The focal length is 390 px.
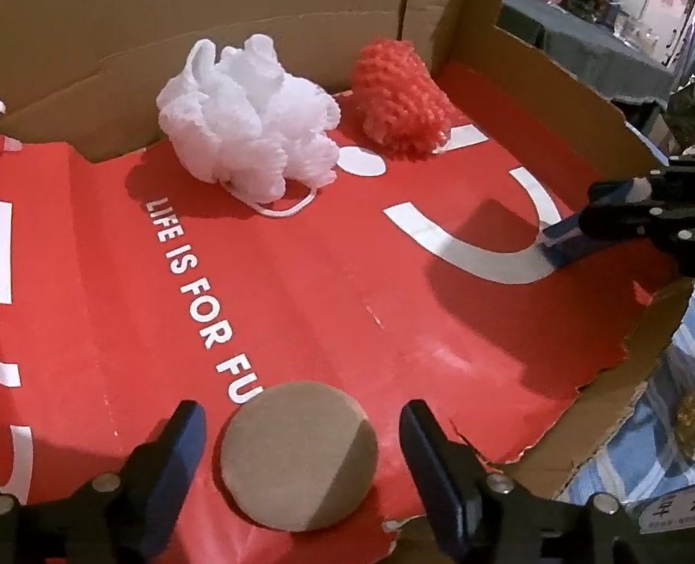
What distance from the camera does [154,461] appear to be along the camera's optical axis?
3.08 inches

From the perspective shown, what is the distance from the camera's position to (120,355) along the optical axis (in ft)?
0.429

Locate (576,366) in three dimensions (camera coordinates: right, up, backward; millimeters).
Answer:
(115, -39, -166)

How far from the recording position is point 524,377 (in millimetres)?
162

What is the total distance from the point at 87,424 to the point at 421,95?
23.6 centimetres

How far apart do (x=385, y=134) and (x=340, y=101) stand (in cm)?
6.1

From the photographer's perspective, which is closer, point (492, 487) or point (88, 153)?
point (492, 487)

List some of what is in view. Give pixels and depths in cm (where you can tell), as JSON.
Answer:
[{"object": "open-topped brown cardboard box", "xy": [200, 22], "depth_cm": 17.3}, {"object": "fluffy white mesh bath pouf", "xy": [250, 123]}, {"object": "red knitted mesh scrubber", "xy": [399, 101]}]

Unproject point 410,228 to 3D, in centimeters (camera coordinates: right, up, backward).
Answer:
(3.3, 2.8, -20.0)

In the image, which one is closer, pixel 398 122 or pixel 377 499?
pixel 377 499

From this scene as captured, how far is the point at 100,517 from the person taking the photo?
5.6 centimetres

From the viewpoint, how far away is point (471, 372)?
0.159 metres

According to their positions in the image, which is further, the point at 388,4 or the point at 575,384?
the point at 388,4

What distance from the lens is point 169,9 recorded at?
0.156m

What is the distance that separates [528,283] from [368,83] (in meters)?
0.153

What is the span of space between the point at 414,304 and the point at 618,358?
11.5cm

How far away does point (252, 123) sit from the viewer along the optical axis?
151 mm

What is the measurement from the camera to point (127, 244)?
0.560 ft
